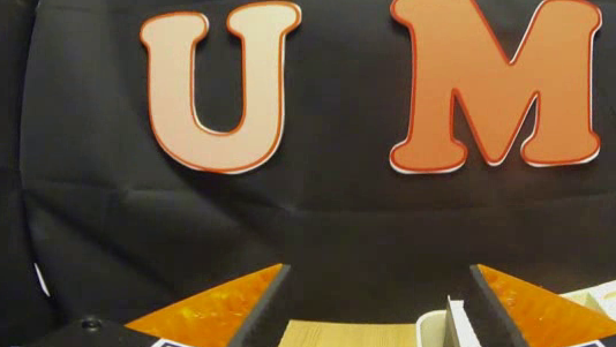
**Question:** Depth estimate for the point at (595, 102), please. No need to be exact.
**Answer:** About 0.49 m.

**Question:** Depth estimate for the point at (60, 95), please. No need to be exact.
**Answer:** About 0.65 m.

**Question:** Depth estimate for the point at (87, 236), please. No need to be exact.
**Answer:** About 0.73 m.

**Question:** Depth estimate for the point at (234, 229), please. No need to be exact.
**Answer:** About 0.70 m.

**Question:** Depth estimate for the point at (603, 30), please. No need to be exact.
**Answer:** About 0.44 m.

